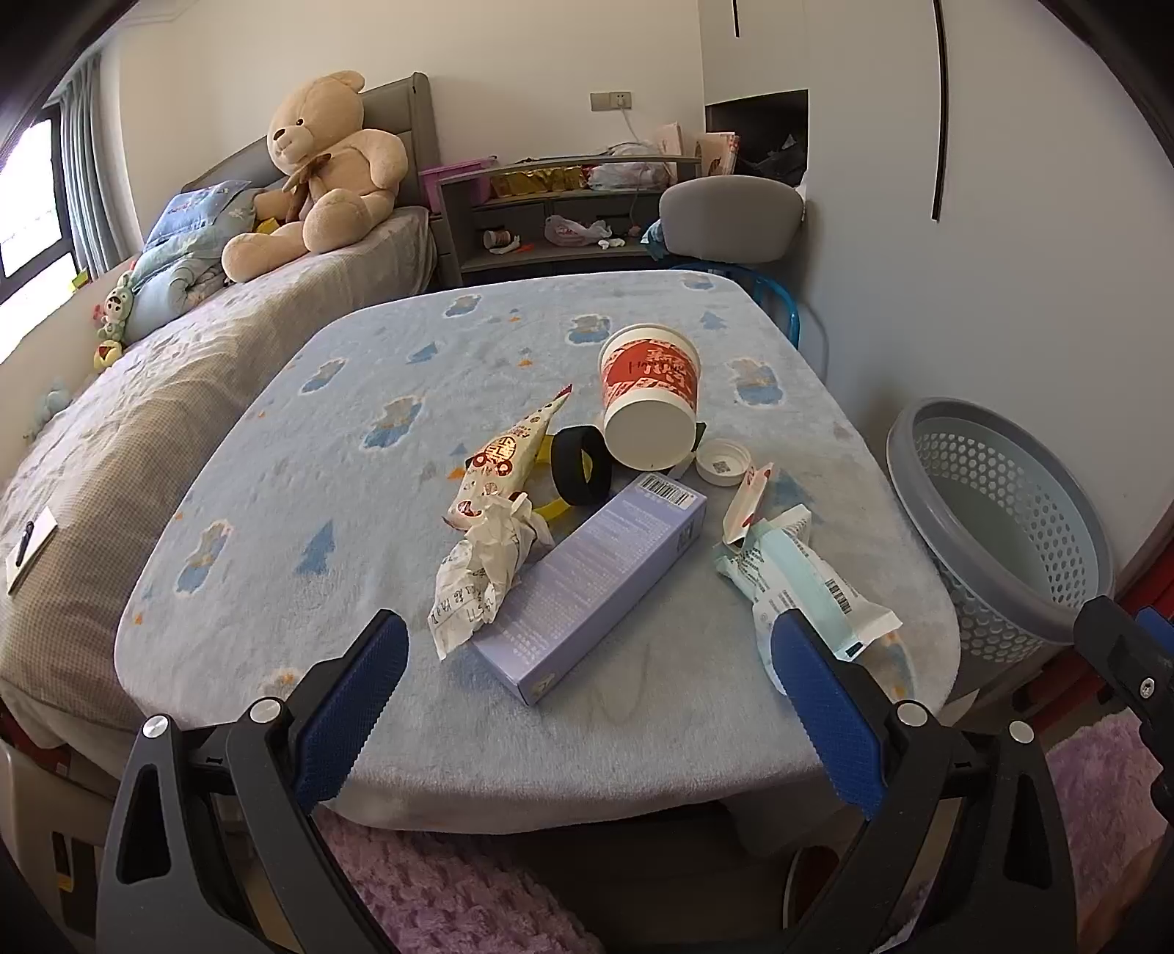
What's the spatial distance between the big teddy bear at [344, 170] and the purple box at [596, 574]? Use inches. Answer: About 67.8 in apart.
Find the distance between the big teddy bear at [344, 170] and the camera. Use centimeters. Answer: I'd say 109.6 cm.
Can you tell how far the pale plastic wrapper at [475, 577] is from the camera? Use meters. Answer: Roughly 0.213 m from the viewpoint.
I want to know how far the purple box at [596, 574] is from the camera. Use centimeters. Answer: Depth: 22.3 cm.
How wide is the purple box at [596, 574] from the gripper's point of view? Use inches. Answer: Just about 2.0 in.
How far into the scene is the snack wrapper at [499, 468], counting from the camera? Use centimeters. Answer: About 27.9 cm.
